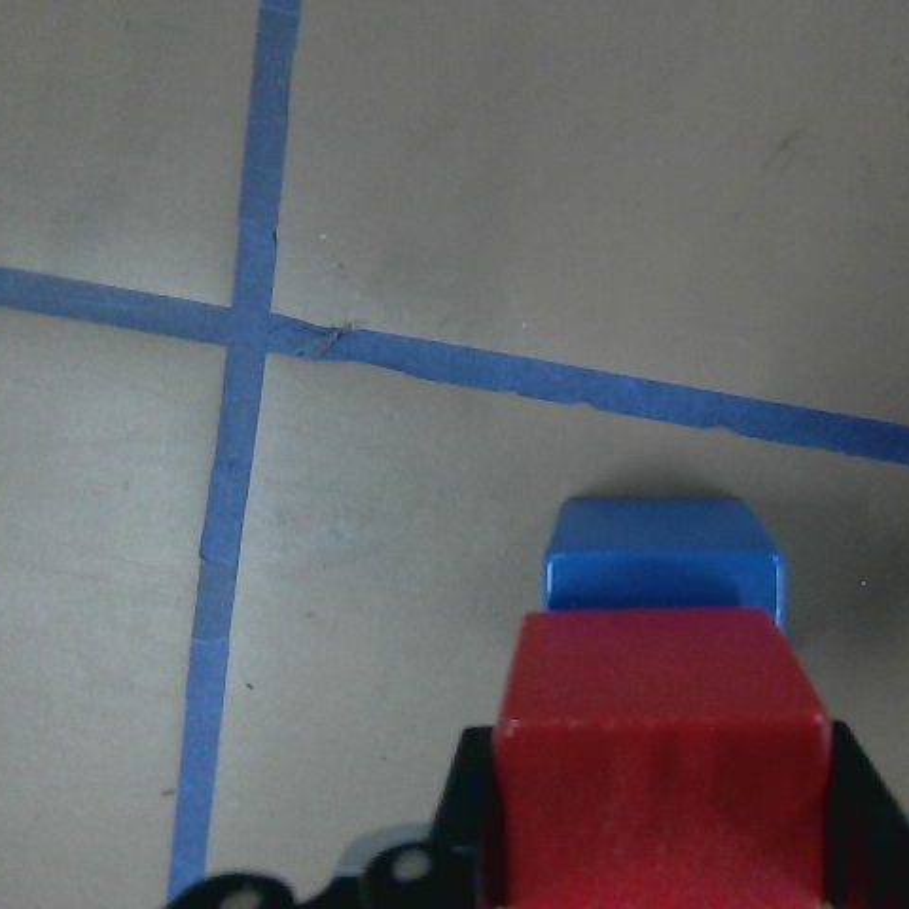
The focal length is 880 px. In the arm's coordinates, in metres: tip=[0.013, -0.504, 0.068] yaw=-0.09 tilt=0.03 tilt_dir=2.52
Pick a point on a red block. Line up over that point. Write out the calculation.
Red block: pixel (665, 733)
Going straight down, the gripper lands at: (651, 771)
Offset right in the image ~ 0.001 m
Offset up in the image ~ 0.020 m
Image right, in the arm's axes = (cos(yaw), sin(yaw)) = (cos(-0.09), sin(-0.09)) = (0.996, -0.090)
Image up, in the arm's axes = (-sin(yaw), cos(yaw)) = (0.090, 0.996)
Move = offset right * image right + offset up * image up = 0.001 * (0.996, -0.090) + 0.020 * (0.090, 0.996) = (0.003, 0.020) m
Goal = tip + move = (0.013, -0.504) + (0.003, 0.020) = (0.016, -0.484) m
Distance to move = sqrt(0.003**2 + 0.020**2) = 0.02022 m
Lined up already (within 0.02 m)? 0.02022 >= 0.02, so no
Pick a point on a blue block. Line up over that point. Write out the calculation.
Blue block: pixel (618, 553)
Going straight down, the gripper lands at: (651, 771)
Offset right in the image ~ -0.005 m
Offset up in the image ~ 0.036 m
Image right, in the arm's axes = (cos(yaw), sin(yaw)) = (cos(-0.09), sin(-0.09)) = (0.996, -0.090)
Image up, in the arm's axes = (-sin(yaw), cos(yaw)) = (0.090, 0.996)
Move = offset right * image right + offset up * image up = -0.005 * (0.996, -0.090) + 0.036 * (0.090, 0.996) = (-0.002, 0.036) m
Goal = tip + move = (0.013, -0.504) + (-0.002, 0.036) = (0.011, -0.468) m
Distance to move = sqrt((-0.002)**2 + 0.036**2) = 0.036 m
Lined up already (within 0.02 m)? 0.036 >= 0.02, so no
